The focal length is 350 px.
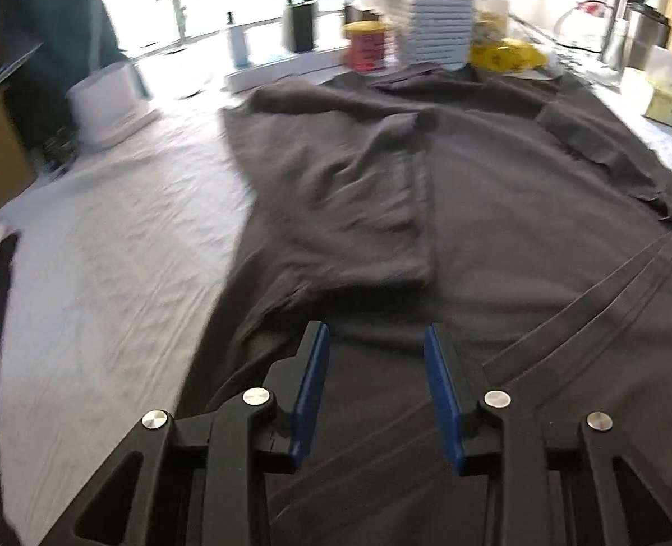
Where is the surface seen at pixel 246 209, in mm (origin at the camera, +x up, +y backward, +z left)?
(43, -235, 64)

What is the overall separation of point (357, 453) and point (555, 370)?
0.347 ft

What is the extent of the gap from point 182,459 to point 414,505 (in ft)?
0.320

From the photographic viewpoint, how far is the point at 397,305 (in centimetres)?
17.9

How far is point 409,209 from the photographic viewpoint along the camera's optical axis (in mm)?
222

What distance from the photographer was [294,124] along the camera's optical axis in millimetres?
289

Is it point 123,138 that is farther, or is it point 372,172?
point 123,138

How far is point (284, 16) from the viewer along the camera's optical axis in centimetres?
34.8

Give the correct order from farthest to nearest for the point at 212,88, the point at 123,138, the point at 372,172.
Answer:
the point at 212,88 > the point at 123,138 > the point at 372,172

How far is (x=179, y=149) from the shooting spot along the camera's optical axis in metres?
0.295

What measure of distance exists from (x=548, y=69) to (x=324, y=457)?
0.563m

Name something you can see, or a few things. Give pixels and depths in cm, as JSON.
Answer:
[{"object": "dark grey T-shirt", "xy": [492, 223], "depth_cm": 21.1}]

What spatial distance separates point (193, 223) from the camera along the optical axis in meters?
0.231

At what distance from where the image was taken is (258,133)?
278 millimetres

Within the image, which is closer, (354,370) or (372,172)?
(354,370)

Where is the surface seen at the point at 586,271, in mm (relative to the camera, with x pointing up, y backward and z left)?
(-2, -178, -159)

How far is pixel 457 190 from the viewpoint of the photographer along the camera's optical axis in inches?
9.13

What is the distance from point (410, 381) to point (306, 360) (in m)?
0.070
